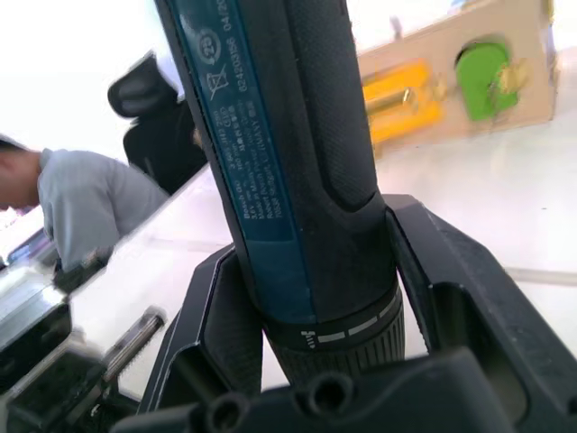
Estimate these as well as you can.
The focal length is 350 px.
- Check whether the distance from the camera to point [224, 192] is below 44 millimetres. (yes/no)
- no
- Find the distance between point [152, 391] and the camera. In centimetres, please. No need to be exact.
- 6 centimetres
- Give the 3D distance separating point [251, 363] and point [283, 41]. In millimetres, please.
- 63 millimetres
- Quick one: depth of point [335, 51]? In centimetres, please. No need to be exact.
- 6 centimetres
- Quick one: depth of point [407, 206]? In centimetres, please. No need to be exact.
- 8 centimetres
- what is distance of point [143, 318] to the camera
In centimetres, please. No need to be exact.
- 20 centimetres
